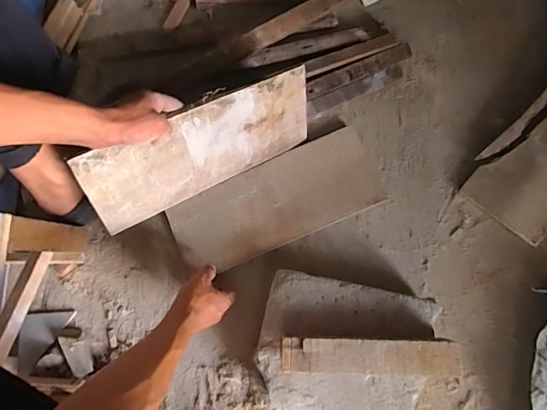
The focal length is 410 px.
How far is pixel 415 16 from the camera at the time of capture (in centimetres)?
78.2

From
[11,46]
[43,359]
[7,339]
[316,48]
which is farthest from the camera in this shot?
[316,48]

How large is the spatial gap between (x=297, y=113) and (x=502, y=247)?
16.25 inches

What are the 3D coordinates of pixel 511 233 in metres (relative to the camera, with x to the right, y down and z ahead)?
(0.400, 0.047, 0.687)

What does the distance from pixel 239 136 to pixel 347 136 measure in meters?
0.20

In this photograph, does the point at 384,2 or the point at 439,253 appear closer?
the point at 439,253

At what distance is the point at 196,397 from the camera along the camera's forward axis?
0.64 m

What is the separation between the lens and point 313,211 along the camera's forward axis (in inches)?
27.01

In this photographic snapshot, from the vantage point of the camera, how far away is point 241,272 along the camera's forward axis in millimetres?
684

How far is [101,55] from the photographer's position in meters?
0.74

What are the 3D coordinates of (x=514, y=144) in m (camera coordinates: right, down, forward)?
(0.408, -0.102, 0.694)

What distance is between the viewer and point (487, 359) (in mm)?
655

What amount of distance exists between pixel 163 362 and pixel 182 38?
1.856 feet

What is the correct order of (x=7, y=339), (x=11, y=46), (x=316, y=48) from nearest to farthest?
1. (x=11, y=46)
2. (x=7, y=339)
3. (x=316, y=48)

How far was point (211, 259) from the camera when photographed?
2.207 feet

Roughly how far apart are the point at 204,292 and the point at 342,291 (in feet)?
0.67

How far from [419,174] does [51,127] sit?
0.57 meters

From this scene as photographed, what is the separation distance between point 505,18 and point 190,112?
62.4 centimetres

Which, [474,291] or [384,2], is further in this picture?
[384,2]

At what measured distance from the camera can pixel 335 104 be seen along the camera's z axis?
71.6 cm

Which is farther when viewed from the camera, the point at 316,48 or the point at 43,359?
the point at 316,48

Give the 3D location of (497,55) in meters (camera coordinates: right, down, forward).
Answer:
(0.408, -0.272, 0.745)

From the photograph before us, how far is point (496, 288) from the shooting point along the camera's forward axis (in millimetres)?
678
